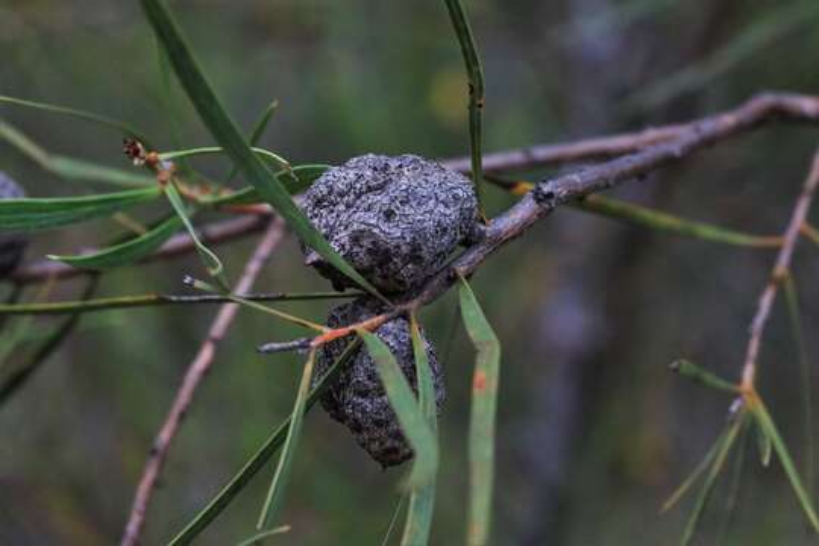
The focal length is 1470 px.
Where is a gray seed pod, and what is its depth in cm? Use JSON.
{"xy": [390, 219], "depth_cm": 24.1}
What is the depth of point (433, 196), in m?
0.24
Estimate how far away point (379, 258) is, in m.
0.24
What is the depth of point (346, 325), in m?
0.24
